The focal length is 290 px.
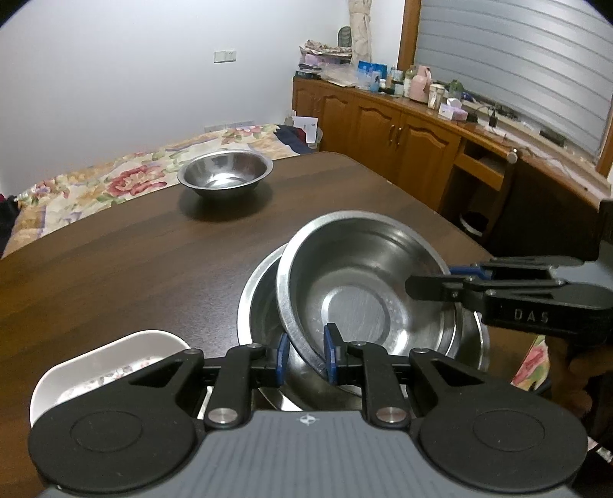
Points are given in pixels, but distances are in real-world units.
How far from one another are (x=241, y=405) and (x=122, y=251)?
30.0 cm

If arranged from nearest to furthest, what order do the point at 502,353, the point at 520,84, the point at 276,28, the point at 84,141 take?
the point at 502,353
the point at 520,84
the point at 84,141
the point at 276,28

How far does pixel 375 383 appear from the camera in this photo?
2.93 inches

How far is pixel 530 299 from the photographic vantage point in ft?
0.390

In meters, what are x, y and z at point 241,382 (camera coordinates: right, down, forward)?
(-0.020, 0.034, 0.077)

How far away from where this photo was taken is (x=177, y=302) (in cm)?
23.8

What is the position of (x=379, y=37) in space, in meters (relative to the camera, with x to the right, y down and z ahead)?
(0.520, -1.723, 1.582)

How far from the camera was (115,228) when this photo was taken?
0.311 m

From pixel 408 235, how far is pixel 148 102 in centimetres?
213.7

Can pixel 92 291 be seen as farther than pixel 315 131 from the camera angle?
No

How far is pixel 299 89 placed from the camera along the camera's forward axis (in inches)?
78.63

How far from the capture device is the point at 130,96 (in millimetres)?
1422

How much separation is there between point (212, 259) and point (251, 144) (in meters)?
1.140

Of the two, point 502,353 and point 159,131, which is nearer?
point 502,353

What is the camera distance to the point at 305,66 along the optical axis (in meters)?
1.862

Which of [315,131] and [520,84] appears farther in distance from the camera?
[315,131]

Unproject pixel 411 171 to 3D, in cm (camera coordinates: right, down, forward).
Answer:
(55.1, -51.7, 142.2)

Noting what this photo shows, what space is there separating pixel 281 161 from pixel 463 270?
0.379m

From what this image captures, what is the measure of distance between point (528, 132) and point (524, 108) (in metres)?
0.177

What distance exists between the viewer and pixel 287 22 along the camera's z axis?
1.624 m

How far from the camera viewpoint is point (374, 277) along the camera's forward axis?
0.207 m

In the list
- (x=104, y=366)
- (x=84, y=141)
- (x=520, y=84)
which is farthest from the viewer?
(x=84, y=141)

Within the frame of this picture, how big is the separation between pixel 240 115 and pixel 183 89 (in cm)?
53.0
